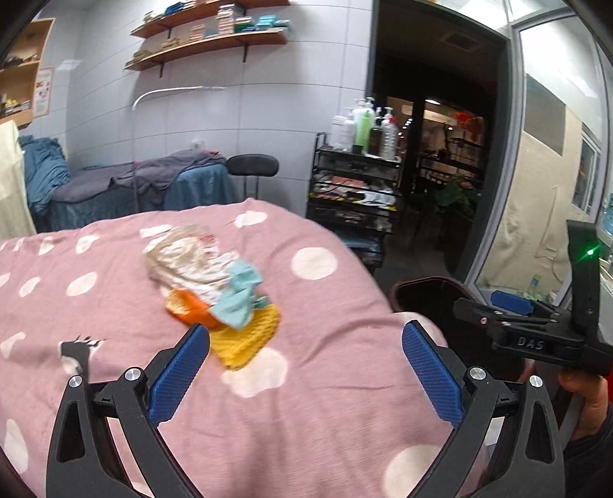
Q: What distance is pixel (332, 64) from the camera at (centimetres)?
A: 108 centimetres.
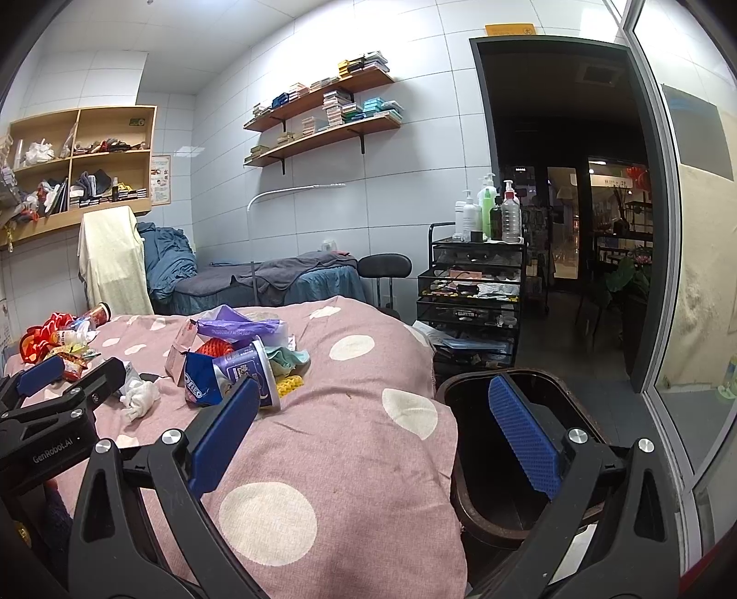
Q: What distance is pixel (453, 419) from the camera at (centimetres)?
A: 29 centimetres.
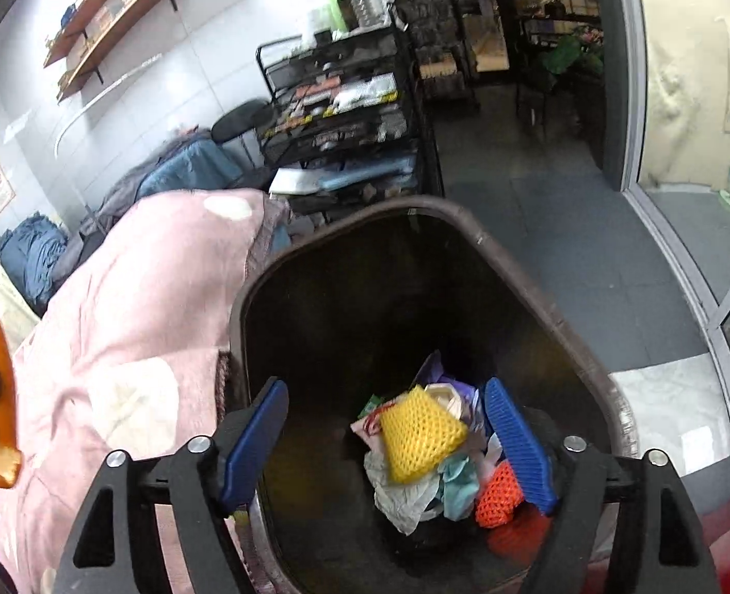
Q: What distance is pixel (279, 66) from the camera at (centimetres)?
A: 62 centimetres.
